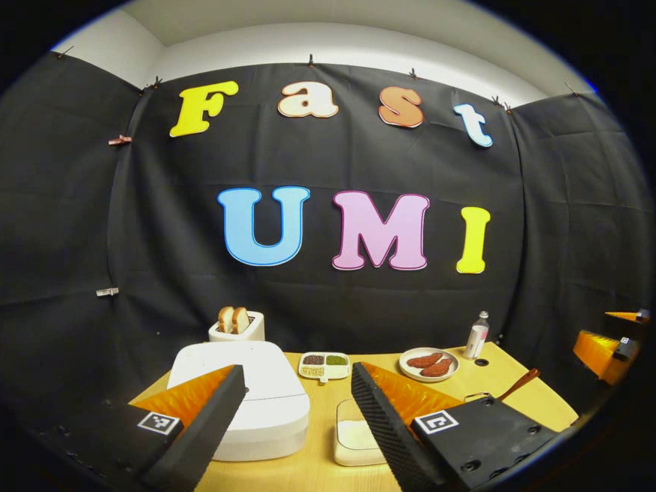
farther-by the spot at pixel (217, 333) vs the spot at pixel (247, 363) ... 16.2 centimetres
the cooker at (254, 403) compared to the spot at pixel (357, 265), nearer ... the cooker at (254, 403)
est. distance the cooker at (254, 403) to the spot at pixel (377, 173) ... 82.4 centimetres
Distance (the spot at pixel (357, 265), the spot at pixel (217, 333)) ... 51.3 centimetres
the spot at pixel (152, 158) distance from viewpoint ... 75.3 centimetres
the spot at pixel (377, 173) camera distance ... 80.8 centimetres
